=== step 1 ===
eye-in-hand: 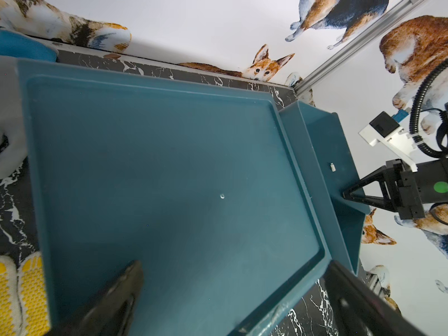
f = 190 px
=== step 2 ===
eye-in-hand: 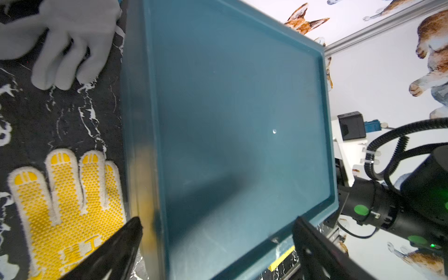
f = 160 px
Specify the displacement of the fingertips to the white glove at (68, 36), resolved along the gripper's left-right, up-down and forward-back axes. Move 8.0 inches left, 4.2 inches up and 7.2 inches forward.
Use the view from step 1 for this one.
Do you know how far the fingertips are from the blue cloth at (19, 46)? That's about 15.9 inches.
